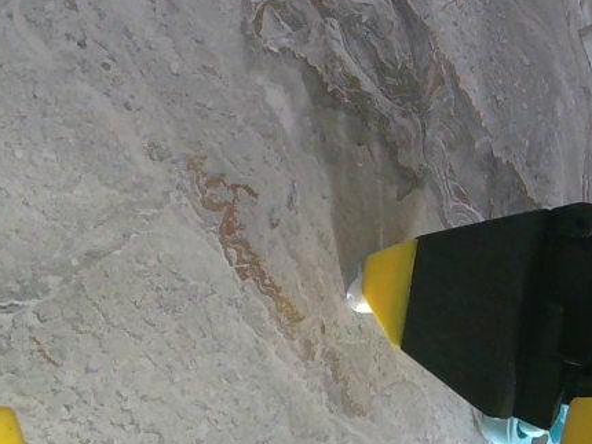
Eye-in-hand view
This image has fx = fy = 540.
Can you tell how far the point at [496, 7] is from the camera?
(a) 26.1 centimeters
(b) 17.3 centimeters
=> (a)
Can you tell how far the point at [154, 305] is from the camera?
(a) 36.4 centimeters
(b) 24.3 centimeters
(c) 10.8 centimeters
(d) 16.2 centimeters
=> (d)
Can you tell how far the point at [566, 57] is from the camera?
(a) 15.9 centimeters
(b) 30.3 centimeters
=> (b)
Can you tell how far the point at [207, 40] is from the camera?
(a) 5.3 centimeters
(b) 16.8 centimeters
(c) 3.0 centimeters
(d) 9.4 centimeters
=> (b)
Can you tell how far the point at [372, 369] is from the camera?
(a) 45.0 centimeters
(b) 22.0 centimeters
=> (b)
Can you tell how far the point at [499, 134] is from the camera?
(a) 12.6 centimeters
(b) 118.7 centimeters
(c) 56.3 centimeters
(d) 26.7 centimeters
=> (d)
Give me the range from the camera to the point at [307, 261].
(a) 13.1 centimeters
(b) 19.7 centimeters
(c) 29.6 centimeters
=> (b)
